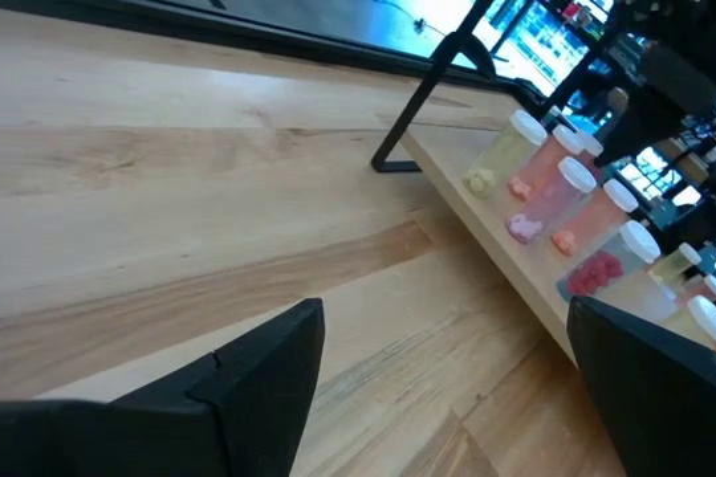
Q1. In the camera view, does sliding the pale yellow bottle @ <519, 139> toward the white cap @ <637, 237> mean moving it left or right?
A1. Right

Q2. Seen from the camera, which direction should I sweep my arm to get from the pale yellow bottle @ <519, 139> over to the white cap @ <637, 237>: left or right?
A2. Right

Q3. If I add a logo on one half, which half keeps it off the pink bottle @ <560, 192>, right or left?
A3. Left

